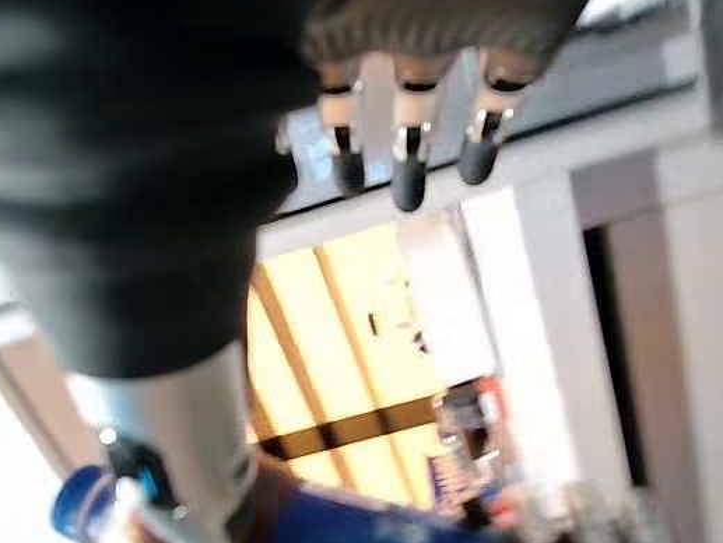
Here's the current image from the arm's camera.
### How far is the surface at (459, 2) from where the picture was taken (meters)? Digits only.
0.070

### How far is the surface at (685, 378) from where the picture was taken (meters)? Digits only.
0.383

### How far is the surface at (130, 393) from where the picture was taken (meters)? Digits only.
0.078

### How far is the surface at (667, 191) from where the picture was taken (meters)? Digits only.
0.332

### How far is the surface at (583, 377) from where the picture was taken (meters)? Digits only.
0.348

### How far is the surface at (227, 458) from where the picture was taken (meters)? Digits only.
0.098

